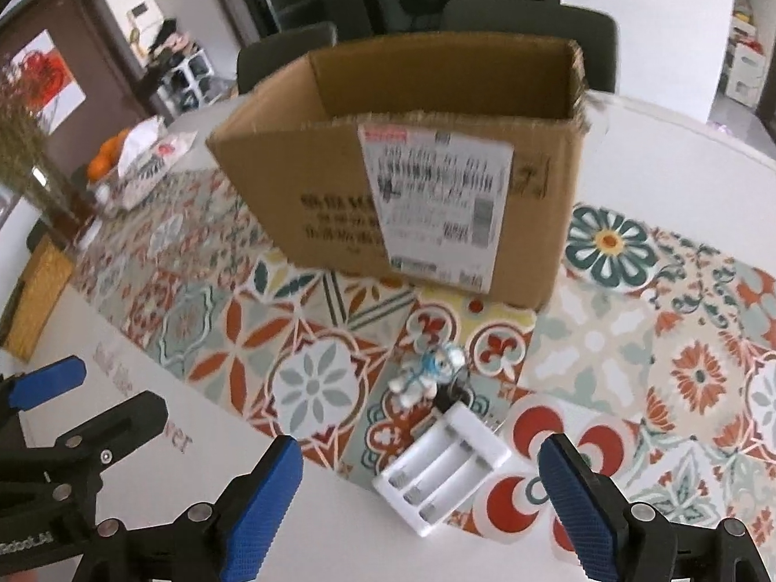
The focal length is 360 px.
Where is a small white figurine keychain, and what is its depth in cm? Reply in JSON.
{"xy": [438, 365], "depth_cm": 22.4}
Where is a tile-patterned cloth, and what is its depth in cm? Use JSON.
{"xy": [683, 367], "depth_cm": 21.3}
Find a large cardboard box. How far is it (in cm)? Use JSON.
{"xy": [291, 151], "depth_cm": 17.5}
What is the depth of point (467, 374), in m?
0.243
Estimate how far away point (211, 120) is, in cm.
60.4
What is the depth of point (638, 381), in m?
0.217
